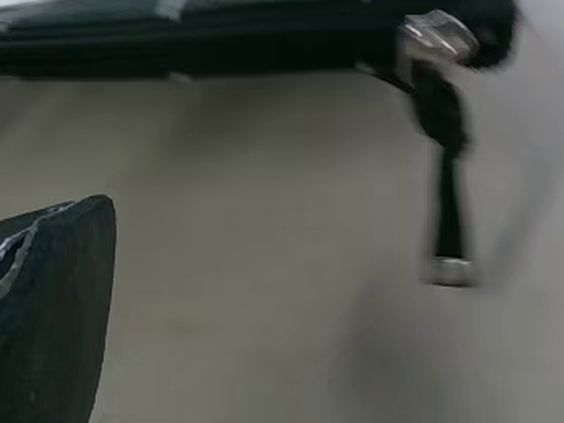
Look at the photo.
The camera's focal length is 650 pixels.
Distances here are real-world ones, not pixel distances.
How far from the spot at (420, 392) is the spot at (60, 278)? I'd say 0.083 m.
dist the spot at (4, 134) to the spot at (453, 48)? I get 0.152 m.
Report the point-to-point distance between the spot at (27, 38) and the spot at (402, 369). Close to 0.110 m.
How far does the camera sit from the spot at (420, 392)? Approximately 0.133 m.
